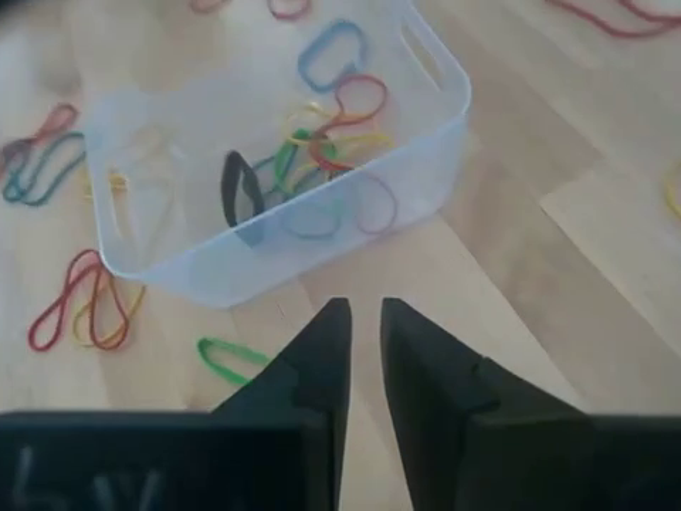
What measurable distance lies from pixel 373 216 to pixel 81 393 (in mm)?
215

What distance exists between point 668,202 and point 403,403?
235 mm

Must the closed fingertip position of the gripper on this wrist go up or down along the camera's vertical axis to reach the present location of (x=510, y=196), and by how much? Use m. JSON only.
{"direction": "up", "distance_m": 0.052}

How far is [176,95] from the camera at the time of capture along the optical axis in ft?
1.239

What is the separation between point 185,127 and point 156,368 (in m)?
0.190

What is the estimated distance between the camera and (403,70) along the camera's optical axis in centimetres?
33.0

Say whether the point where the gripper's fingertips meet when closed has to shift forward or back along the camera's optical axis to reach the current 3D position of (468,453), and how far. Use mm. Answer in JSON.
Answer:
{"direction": "back", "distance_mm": 50}

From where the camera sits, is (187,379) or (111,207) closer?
(111,207)

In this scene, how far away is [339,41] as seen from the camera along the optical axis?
35.7cm

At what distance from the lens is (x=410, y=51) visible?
0.336m

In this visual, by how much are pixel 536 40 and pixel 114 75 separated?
0.353m

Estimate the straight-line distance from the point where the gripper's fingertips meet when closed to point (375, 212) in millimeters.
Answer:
152

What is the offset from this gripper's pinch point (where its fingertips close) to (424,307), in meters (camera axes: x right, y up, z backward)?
(0.041, -0.010, -0.147)

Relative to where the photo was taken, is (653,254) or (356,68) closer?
(653,254)

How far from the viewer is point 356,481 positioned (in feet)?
0.750

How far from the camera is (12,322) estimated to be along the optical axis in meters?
0.321

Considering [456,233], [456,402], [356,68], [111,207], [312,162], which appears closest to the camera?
[456,402]

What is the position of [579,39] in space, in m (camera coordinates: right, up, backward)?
(0.155, 0.141, -0.305)

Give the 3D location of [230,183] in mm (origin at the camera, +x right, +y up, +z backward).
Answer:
(-74, 48, -306)

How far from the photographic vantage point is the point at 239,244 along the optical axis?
8.81 inches

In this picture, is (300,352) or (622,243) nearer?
(300,352)

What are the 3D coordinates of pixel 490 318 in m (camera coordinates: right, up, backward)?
(0.078, -0.033, -0.246)

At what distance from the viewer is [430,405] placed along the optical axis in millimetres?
73

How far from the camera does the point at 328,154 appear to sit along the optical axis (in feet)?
1.022

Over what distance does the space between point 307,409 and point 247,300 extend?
231mm

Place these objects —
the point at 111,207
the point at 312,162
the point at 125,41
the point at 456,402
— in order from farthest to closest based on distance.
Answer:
the point at 125,41
the point at 312,162
the point at 111,207
the point at 456,402

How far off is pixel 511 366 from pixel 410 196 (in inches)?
4.02
